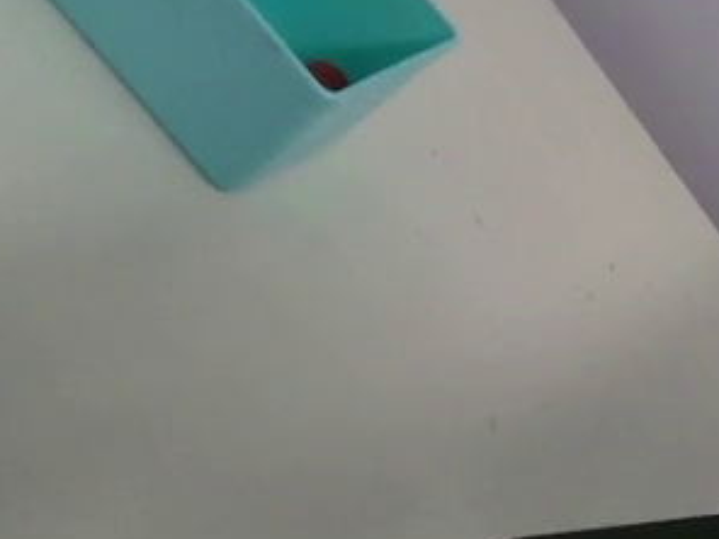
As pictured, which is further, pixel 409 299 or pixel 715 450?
pixel 715 450

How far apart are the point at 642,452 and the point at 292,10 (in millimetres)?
263

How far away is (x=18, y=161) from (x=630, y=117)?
446 millimetres

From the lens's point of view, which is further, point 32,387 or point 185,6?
point 185,6

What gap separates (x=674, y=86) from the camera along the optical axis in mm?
678

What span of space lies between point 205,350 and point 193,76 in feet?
0.323

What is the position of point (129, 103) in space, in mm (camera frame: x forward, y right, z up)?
(373, -84, 62)

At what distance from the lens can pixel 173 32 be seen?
0.348 metres

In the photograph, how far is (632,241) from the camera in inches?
22.01

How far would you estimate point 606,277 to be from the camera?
0.516 m

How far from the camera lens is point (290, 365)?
13.70 inches

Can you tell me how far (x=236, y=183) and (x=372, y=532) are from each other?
139 mm

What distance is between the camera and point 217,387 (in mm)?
325

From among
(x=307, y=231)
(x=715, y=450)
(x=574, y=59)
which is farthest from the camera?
(x=574, y=59)

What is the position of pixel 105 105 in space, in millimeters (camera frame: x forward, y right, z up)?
(365, -90, 59)

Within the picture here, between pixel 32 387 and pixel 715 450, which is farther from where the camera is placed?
pixel 715 450

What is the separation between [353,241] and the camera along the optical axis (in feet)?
1.332

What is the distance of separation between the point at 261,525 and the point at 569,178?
32.0cm

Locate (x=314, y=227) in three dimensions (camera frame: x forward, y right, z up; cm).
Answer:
(39.6, -1.7, 1.7)

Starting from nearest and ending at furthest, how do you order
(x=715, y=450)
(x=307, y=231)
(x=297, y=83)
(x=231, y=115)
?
(x=297, y=83)
(x=231, y=115)
(x=307, y=231)
(x=715, y=450)

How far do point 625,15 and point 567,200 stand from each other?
0.224 metres

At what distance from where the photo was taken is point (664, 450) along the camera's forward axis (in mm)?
462

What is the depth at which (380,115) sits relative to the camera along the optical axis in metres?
0.467
